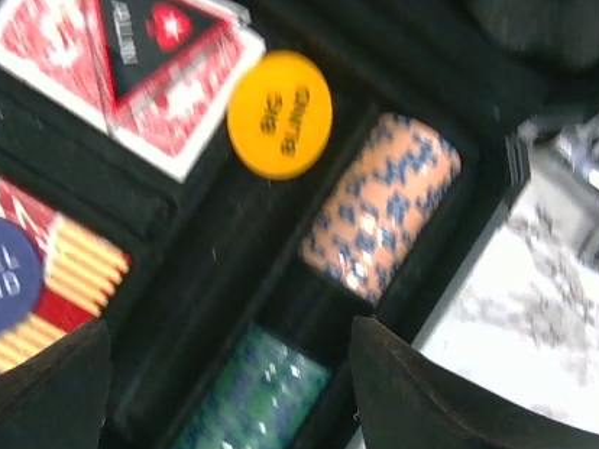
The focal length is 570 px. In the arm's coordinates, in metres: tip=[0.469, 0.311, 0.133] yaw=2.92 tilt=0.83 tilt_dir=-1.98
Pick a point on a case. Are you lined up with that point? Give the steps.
Case: pixel (207, 271)
Where the gripper would land if lowered vertically: (195, 289)
Gap right in the image ≈ 0.005 m
Gap up in the image ≈ 0.008 m
Image right, in the arm's axes = (cos(yaw), sin(yaw)) = (cos(2.92), sin(2.92)) = (-0.976, 0.220)
Image up, in the arm's axes = (-sin(yaw), cos(yaw)) = (-0.220, -0.976)
Move = gap right × image right + gap up × image up = 0.005 × (-0.976, 0.220) + 0.008 × (-0.220, -0.976) = (-0.007, -0.007) m
New position = tip + move = (0.469, 0.311) + (-0.007, -0.007) = (0.462, 0.304) m
Length of the move = √((-0.007)² + (-0.007)²) = 0.010 m
Lined up (within 0.02 m)? 0.010 < 0.02, so yes
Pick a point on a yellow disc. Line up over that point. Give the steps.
Yellow disc: pixel (281, 102)
Where the gripper would land if lowered vertically: (195, 289)
Gap right in the image ≈ 0.035 m
Gap up in the image ≈ 0.078 m
Image right, in the arm's axes = (cos(yaw), sin(yaw)) = (cos(2.92), sin(2.92)) = (-0.976, 0.220)
Image up, in the arm's axes = (-sin(yaw), cos(yaw)) = (-0.220, -0.976)
Move = gap right × image right + gap up × image up = 0.035 × (-0.976, 0.220) + 0.078 × (-0.220, -0.976) = (-0.051, -0.068) m
New position = tip + move = (0.469, 0.311) + (-0.051, -0.068) = (0.418, 0.243) m
Length of the move = √((-0.051)² + (-0.068)²) = 0.085 m
Lined up before moving (within 0.02 m)? 0.085 ≥ 0.02, so no
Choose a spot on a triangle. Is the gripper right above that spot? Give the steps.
Triangle: pixel (152, 35)
Where the gripper would land if lowered vertically: (195, 289)
Gap right in the image ≈ -0.016 m
Gap up in the image ≈ 0.100 m
Image right, in the arm's axes = (cos(yaw), sin(yaw)) = (cos(2.92), sin(2.92)) = (-0.976, 0.220)
Image up, in the arm's axes = (-sin(yaw), cos(yaw)) = (-0.220, -0.976)
Move = gap right × image right + gap up × image up = -0.016 × (-0.976, 0.220) + 0.100 × (-0.220, -0.976) = (-0.006, -0.101) m
New position = tip + move = (0.469, 0.311) + (-0.006, -0.101) = (0.463, 0.210) m
Length of the move = √((-0.006)² + (-0.101)²) = 0.101 m
Lined up (within 0.02 m)? 0.101 ≥ 0.02, so no
